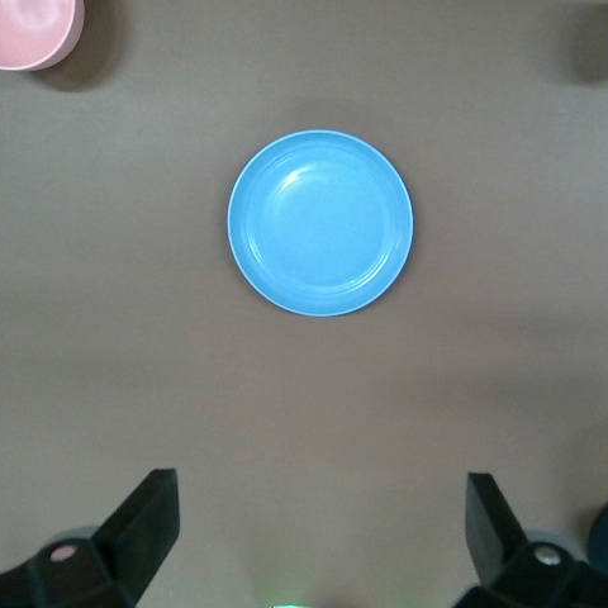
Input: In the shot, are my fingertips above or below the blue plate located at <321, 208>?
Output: below
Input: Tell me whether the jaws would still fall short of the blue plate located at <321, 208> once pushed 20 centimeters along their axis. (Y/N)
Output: Y
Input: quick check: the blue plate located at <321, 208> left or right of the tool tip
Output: left
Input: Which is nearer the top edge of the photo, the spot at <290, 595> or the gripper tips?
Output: the gripper tips
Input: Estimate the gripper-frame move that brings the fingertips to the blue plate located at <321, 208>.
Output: left: 2.7 centimeters / up: 12.2 centimeters / forward: 39.2 centimeters
